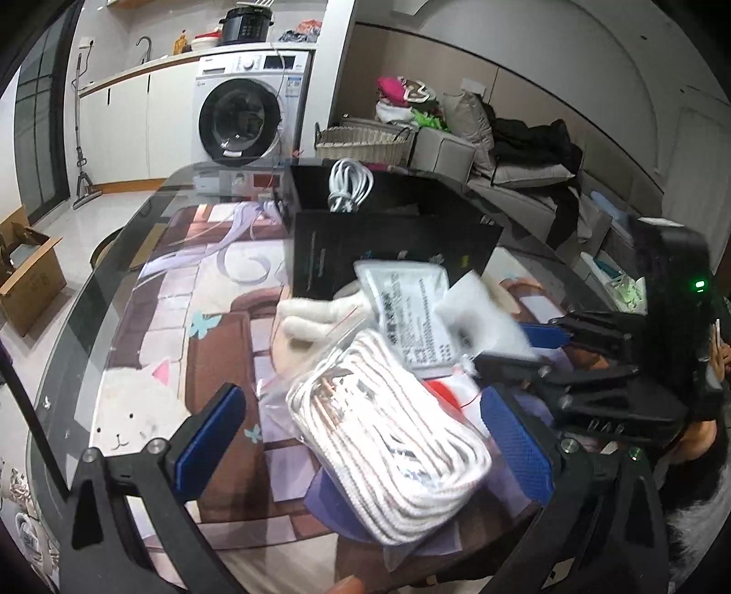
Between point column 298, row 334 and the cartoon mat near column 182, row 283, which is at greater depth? The cartoon mat near column 182, row 283 sits farther back.
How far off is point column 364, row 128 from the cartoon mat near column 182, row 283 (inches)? My estimate is 59.0 inches.
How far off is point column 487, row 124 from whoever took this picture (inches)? I'd say 45.5 inches.
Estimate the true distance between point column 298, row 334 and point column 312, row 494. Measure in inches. About 3.7 inches apart.
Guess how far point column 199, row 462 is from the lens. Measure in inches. Approximately 2.6 inches.
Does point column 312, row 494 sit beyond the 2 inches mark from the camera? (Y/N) Y.
